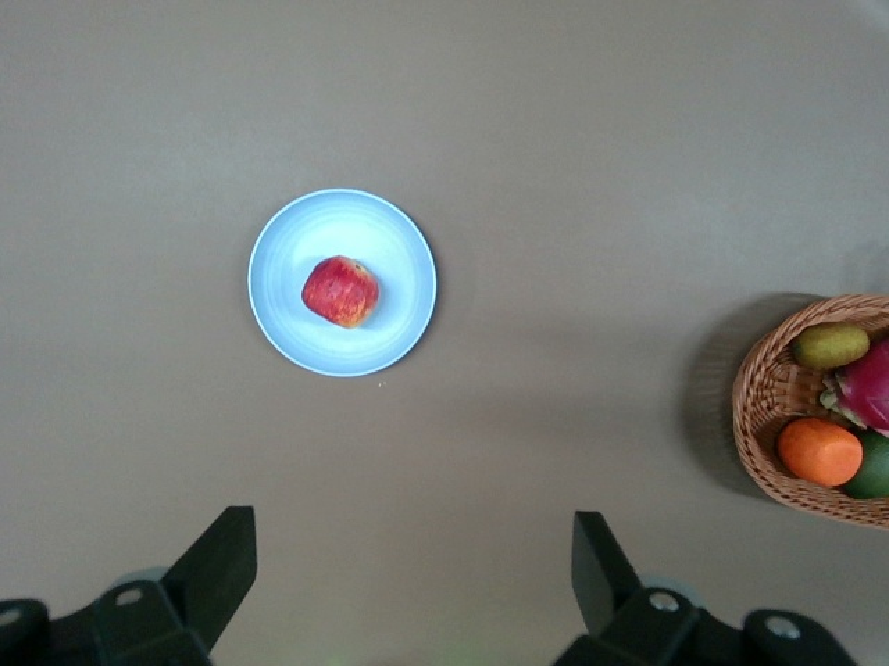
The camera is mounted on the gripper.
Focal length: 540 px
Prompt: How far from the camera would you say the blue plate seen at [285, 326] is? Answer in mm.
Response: Roughly 589 millimeters from the viewpoint.

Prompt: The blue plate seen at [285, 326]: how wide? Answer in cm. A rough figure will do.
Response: I'd estimate 20 centimeters.

